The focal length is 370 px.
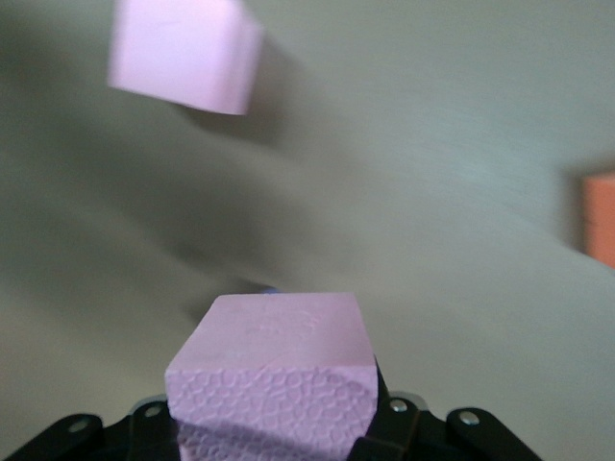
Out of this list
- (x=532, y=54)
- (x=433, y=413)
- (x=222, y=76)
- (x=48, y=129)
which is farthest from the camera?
(x=433, y=413)

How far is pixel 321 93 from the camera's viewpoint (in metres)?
0.26

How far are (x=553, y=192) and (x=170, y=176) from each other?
0.28 meters

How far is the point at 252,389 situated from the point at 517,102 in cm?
24.8

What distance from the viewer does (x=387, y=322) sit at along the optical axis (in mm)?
301

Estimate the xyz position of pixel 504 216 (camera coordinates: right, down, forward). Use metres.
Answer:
(0.142, -0.011, 0.269)

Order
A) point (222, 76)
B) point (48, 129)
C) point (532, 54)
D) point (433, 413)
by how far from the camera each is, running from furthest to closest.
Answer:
point (433, 413)
point (48, 129)
point (532, 54)
point (222, 76)

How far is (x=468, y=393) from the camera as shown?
1.019 feet

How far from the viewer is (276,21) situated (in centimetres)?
25.1

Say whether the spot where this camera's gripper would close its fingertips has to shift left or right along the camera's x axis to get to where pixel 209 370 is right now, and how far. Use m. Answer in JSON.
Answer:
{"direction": "left", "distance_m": 0.018}

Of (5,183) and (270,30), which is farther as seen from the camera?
(5,183)

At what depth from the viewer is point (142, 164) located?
288 millimetres

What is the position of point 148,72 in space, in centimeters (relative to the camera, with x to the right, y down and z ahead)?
(-9.2, -9.1, 21.0)

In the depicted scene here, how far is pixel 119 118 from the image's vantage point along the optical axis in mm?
280

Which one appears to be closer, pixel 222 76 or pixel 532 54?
pixel 222 76

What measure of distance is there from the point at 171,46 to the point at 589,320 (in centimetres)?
34.7

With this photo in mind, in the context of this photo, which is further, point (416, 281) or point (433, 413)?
point (433, 413)

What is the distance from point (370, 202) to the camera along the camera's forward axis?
0.908 feet

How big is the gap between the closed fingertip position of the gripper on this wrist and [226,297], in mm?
41

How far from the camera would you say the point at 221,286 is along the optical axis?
309 mm

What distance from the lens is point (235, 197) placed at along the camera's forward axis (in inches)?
11.29

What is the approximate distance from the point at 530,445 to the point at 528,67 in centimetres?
30.5

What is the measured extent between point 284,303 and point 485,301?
197 millimetres

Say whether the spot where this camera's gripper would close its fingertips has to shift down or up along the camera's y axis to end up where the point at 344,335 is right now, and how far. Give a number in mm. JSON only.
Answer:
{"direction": "up", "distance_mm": 24}

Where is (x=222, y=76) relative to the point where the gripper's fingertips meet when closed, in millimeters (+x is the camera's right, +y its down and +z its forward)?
(-38, -147, 43)

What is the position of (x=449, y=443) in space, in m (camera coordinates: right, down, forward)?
(0.039, 0.058, 0.102)

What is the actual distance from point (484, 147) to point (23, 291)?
402 millimetres
